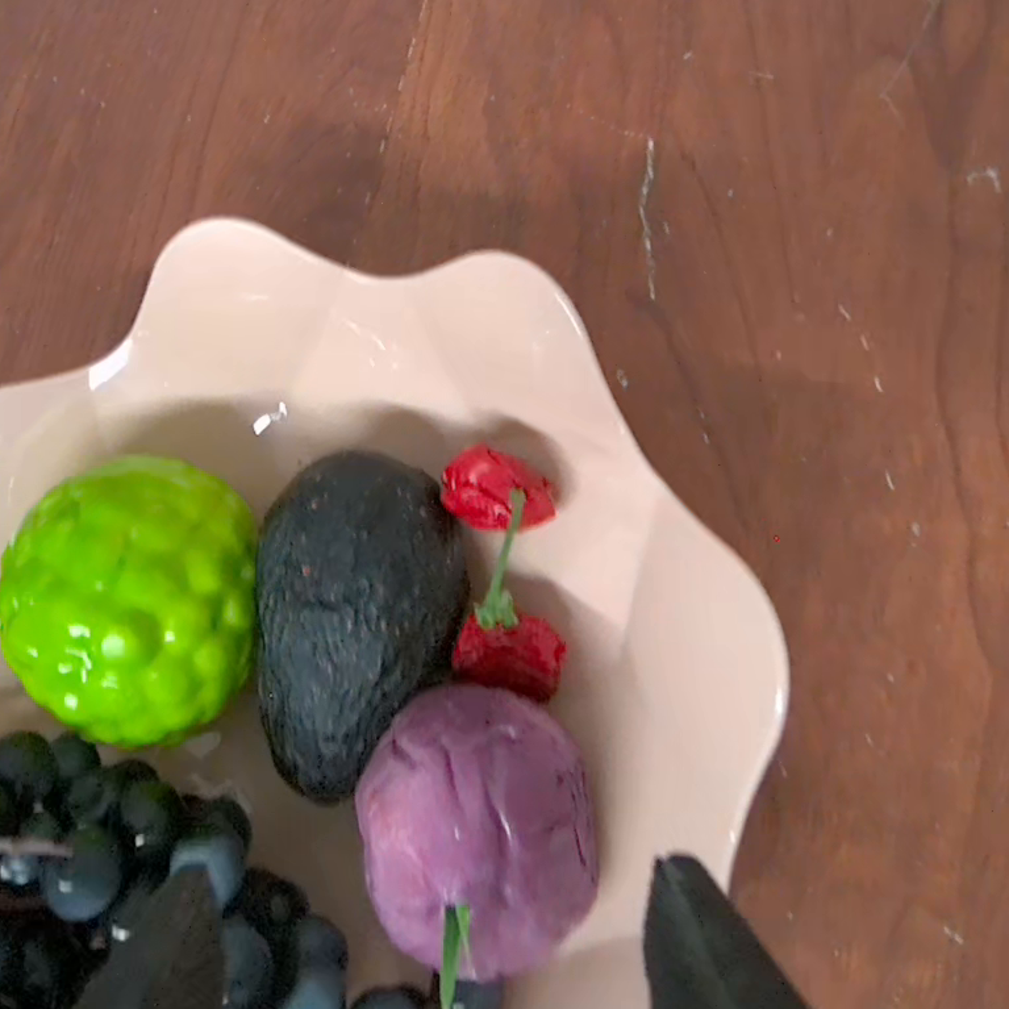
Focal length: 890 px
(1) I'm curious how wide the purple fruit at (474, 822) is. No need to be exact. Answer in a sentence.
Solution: The estimated width of the purple fruit at (474, 822) is 0.05 m.
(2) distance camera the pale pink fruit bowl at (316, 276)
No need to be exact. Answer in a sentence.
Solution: The distance between the lens and the pale pink fruit bowl at (316, 276) is 0.25 m.
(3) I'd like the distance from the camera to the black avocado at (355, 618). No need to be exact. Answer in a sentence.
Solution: The depth of the black avocado at (355, 618) is 0.22 m.
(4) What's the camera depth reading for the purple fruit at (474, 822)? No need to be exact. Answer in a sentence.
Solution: The camera's distance to the purple fruit at (474, 822) comes out to 0.19 m.
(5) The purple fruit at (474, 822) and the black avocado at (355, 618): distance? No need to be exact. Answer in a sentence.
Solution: Measured in 3D, the distance from the purple fruit at (474, 822) to the black avocado at (355, 618) is 0.06 m.
